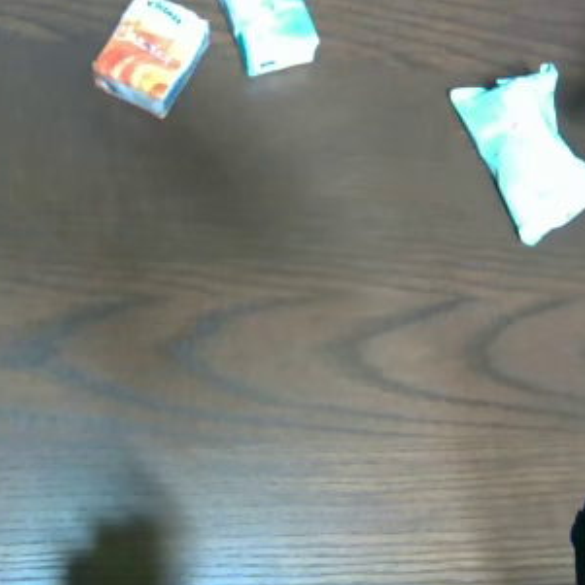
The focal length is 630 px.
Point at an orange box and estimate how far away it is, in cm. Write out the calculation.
Pixel: (148, 59)
Endpoints: (115, 31), (190, 76)
Size in the image = √((190 - 115)² + (76 - 31)²) = 87 px
Physical size ≈ 5.6 cm
Distance = focal length · physical size / size in the image = 630 · 5.6 / 87 = 40.6 cm
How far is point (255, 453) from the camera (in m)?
0.403
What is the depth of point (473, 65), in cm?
49.5
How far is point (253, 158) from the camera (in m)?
0.444
